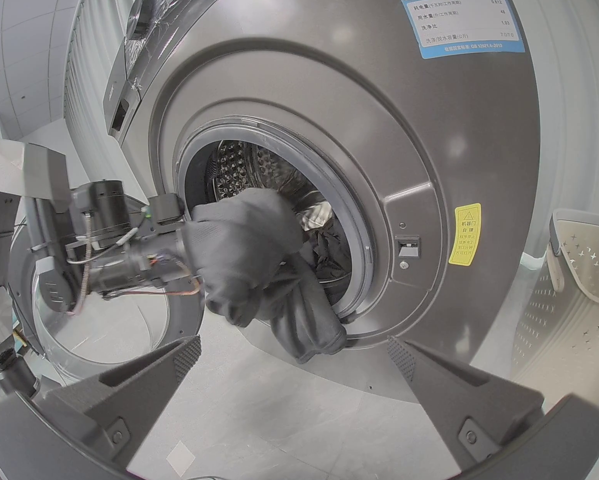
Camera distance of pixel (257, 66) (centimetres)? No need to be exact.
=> Pixel (257, 66) lies at roughly 13 cm from the camera.
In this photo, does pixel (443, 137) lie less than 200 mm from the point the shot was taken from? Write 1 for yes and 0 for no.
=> 1
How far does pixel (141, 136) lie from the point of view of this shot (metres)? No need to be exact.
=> The depth of pixel (141, 136) is 0.25 m.
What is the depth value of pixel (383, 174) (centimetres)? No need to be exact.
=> The z-distance from the camera to pixel (383, 174) is 14 cm.
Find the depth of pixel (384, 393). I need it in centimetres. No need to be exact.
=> In this image, the depth of pixel (384, 393) is roughly 38 cm.
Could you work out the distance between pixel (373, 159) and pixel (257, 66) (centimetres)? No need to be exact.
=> The distance of pixel (373, 159) from pixel (257, 66) is about 12 cm.
